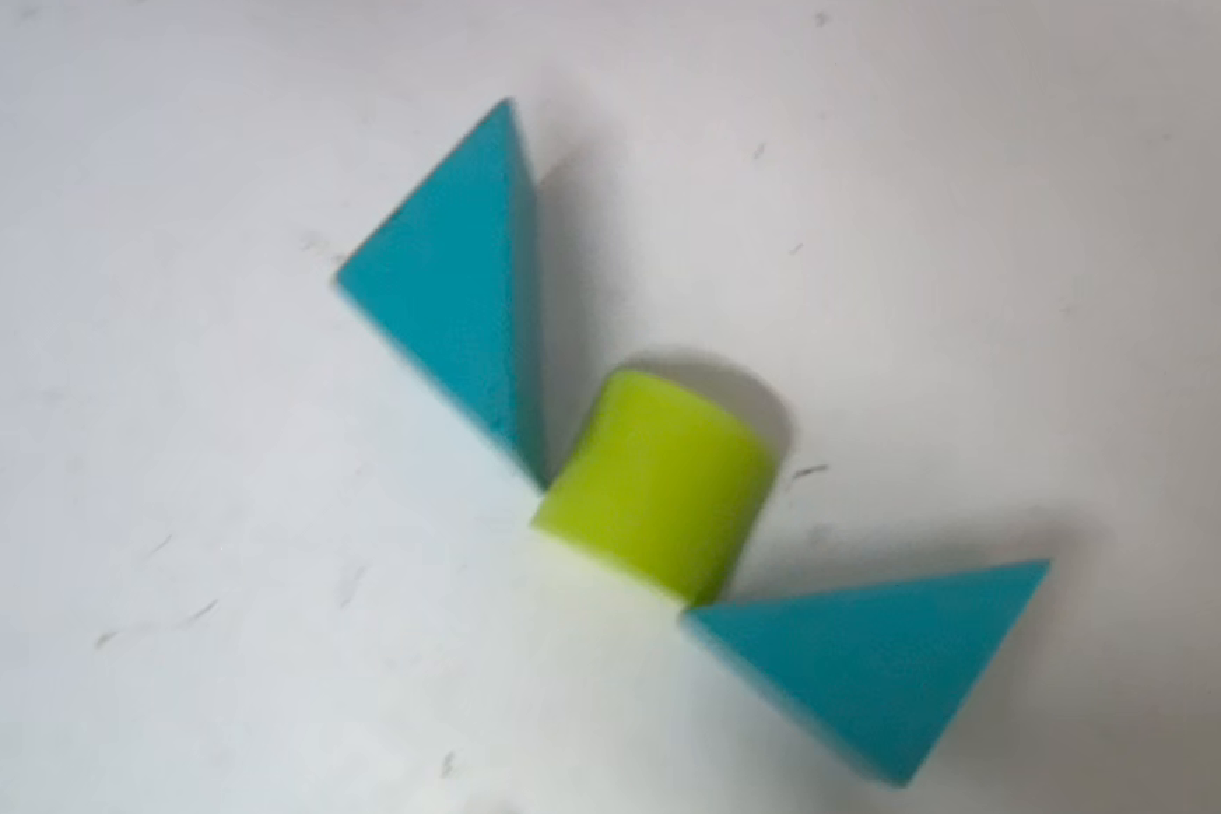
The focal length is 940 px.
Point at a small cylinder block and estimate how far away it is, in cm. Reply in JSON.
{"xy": [658, 483], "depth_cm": 15.4}
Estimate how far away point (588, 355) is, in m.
0.18
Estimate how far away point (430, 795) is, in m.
0.16
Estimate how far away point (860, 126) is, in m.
0.19
